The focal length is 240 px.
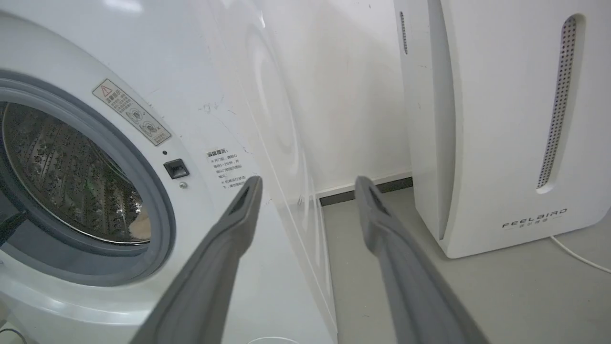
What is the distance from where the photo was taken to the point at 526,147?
409mm

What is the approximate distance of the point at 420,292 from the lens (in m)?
0.062

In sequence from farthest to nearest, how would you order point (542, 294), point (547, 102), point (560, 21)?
point (542, 294) → point (547, 102) → point (560, 21)

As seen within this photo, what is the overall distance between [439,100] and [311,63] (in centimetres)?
39.9

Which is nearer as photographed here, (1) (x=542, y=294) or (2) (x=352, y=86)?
(1) (x=542, y=294)

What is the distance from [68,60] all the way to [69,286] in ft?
1.311

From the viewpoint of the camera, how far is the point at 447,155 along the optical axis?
0.470 metres

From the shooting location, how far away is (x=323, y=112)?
2.478ft

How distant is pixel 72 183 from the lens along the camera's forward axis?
1.837ft

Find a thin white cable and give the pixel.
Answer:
[577, 256]

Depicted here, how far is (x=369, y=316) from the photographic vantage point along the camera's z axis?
533mm

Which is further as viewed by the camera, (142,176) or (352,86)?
(352,86)

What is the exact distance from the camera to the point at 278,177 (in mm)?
329

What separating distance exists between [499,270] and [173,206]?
2.267 ft

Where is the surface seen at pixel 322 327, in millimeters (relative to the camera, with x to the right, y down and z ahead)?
(31, 278, 408)

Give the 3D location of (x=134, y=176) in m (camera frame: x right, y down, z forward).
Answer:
(-0.203, 0.008, 0.277)

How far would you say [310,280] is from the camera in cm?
36.1

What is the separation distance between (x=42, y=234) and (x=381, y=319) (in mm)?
688
